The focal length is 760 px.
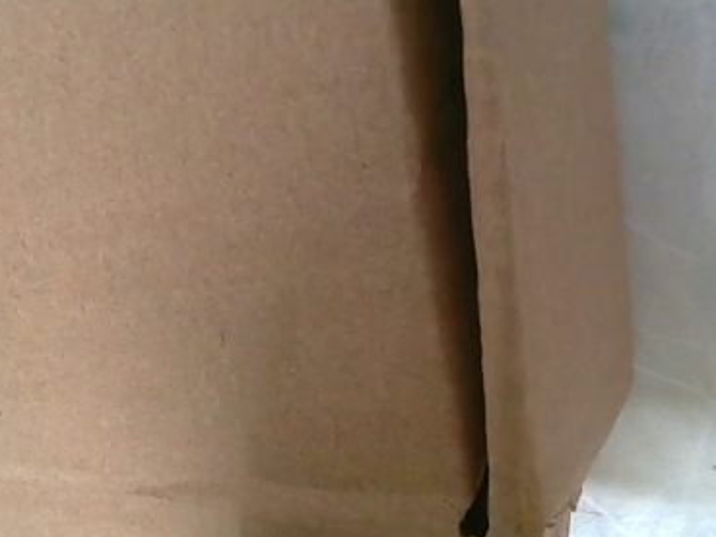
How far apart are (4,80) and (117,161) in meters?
0.021

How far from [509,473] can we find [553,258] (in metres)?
0.025

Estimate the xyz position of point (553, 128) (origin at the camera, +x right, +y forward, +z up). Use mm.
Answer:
(22, 88, 16)

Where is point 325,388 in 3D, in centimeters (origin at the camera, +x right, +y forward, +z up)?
(-0.4, 8.7, -1.4)

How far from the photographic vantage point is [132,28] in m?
0.088

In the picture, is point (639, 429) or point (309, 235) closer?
point (309, 235)

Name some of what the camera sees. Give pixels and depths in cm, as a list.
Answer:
- paper box (99,190): 9.7 cm

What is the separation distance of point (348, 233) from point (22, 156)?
5.0cm

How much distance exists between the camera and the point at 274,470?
0.306 ft

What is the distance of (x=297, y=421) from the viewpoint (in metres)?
0.090

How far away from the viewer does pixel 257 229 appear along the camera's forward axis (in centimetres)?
8.6

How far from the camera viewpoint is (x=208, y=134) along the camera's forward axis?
86 millimetres

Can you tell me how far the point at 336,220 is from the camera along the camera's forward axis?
0.265 ft

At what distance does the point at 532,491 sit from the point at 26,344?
0.077 meters

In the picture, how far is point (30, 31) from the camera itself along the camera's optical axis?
9.7 cm

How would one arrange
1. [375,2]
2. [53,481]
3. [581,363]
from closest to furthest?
1. [375,2]
2. [581,363]
3. [53,481]

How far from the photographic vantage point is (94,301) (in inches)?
4.05

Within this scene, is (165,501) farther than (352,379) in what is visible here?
Yes
